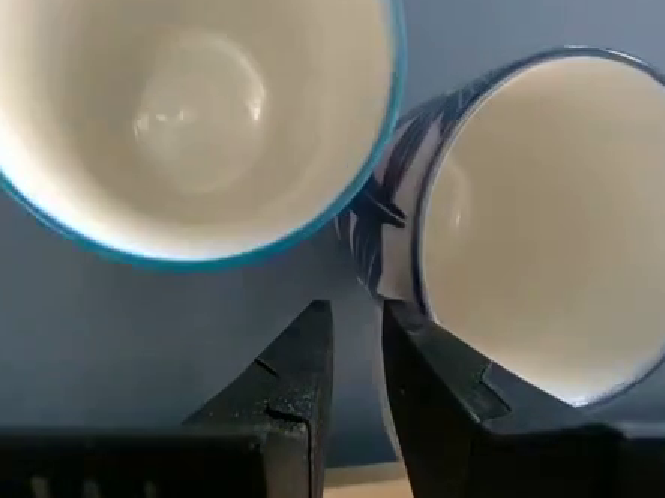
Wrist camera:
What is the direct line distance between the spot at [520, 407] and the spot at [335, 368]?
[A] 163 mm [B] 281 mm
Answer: [A]
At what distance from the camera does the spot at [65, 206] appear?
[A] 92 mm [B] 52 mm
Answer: [A]
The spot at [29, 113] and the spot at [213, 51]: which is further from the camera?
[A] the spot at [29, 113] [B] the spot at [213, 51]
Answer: [B]
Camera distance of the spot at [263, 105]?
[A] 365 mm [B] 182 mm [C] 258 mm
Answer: [B]
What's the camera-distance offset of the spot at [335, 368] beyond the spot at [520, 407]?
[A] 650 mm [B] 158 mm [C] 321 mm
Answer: [B]
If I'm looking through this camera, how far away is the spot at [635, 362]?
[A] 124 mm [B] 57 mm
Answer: [A]
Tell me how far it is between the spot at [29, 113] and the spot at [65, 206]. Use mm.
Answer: 25 mm.
